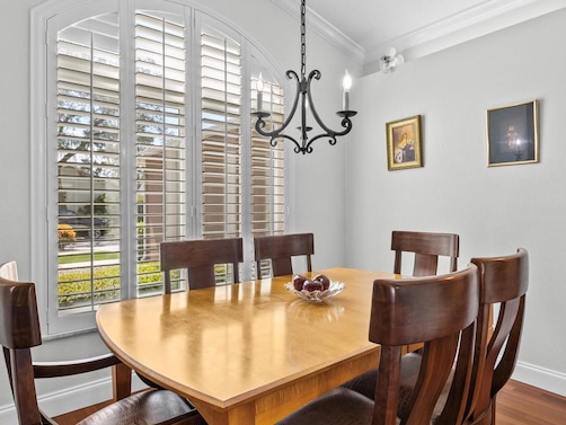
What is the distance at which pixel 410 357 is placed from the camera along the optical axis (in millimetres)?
1933

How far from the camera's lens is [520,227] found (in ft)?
9.12

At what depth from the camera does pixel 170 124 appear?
106 inches

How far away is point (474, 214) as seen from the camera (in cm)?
303

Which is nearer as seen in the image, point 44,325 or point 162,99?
point 44,325

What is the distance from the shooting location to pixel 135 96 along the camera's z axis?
2531 millimetres

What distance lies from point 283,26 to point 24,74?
2079 millimetres

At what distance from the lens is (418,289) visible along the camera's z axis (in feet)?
2.75

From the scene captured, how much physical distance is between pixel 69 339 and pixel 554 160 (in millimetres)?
3252

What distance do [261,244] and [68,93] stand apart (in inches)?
56.2

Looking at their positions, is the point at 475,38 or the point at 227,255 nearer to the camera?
the point at 227,255

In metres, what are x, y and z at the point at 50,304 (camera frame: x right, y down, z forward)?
(-1.33, 0.53, 2.23)

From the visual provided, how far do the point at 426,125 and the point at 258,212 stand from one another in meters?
1.60

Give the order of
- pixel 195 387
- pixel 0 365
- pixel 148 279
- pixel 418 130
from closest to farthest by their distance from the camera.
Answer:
pixel 195 387
pixel 0 365
pixel 148 279
pixel 418 130

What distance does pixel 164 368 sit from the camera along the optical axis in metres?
1.05

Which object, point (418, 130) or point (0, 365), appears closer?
point (0, 365)

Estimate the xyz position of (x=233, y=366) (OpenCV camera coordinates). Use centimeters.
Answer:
(-13, 42, 106)

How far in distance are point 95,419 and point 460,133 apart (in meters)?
3.01

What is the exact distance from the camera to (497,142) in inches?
113

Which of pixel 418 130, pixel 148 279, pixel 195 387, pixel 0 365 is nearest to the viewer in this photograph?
pixel 195 387

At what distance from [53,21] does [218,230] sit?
1625 millimetres

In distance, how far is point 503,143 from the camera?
9.31ft

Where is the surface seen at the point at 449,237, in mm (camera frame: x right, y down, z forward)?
(970, 146, 2300)
